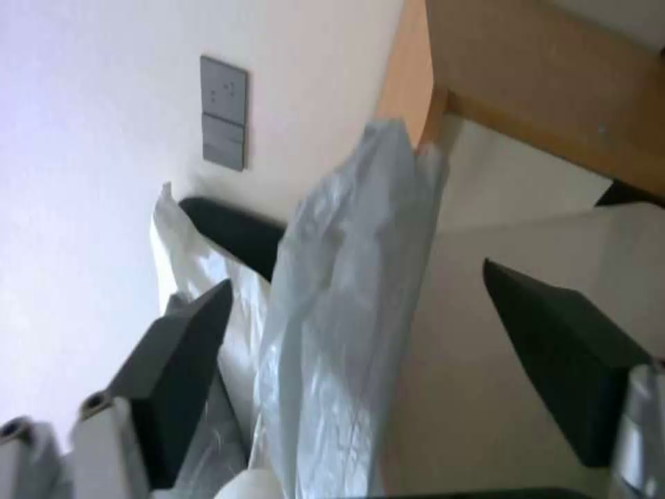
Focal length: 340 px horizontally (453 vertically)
Operator: How far off is the surface at (201, 58) from the surface at (54, 135)?
Robot: approx. 39.1 cm
Operator: How far off is the surface at (122, 184) from the surface at (575, 204)?
Robot: approx. 84.9 cm
Operator: How far off is the surface at (527, 31) from the surface at (510, 25)?
Robot: approx. 2.4 cm
Operator: Distance from camera to the surface at (96, 276) minus distance to the surface at (54, 135): what is it?
Robot: approx. 24.8 cm
Operator: Less than 30 cm between the lens and the surface at (201, 58)? Return a boolean.
Robot: false
Operator: how far away is the surface at (510, 25) from the camera in this shot
Robot: approx. 36.9 cm
Operator: For this photo, is the surface at (527, 31) or the surface at (122, 184) closer to the camera?
Robot: the surface at (527, 31)
